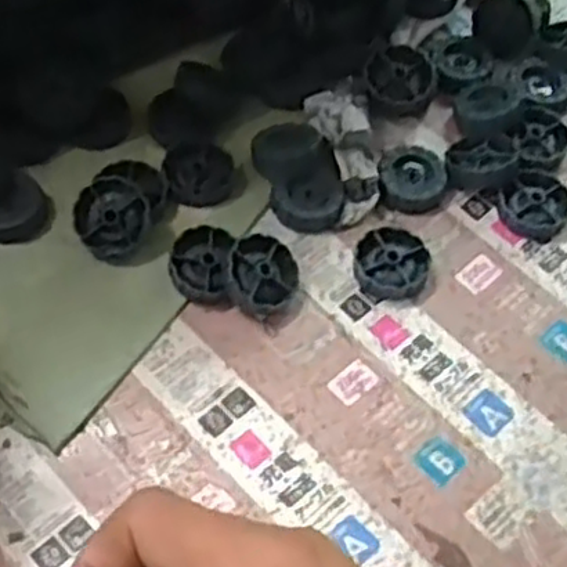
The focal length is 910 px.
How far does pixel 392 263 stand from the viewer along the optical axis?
469 millimetres

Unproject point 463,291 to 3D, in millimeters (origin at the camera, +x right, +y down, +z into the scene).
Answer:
(94, 4, 474)

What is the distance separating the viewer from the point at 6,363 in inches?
16.98

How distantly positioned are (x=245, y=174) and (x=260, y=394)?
5.25 inches

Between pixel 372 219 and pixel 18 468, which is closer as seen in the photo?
pixel 18 468

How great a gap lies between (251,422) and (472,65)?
10.28 inches

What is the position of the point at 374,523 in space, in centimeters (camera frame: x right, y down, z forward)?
(4.1, 10.8, 40.3)

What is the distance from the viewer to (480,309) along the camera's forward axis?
470 millimetres

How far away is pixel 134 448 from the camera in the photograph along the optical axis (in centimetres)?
41.7

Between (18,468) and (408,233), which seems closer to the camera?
(18,468)

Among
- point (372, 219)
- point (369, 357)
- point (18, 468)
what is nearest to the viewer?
point (18, 468)

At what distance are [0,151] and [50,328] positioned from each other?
105 mm

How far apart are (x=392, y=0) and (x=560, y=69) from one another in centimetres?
10.6

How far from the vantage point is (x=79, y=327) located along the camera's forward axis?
44.9 cm

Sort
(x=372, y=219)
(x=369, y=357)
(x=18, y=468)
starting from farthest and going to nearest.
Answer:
(x=372, y=219) > (x=369, y=357) > (x=18, y=468)

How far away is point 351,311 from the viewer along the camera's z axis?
0.465m

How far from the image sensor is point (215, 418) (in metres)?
0.428

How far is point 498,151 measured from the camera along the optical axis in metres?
0.502

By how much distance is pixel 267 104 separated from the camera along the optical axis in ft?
1.750

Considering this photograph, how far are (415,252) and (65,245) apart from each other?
0.181 m

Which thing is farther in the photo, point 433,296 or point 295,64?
point 295,64

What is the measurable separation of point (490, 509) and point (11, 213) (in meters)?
0.279

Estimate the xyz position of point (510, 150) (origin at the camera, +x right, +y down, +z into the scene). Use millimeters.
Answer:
(124, -72, 502)
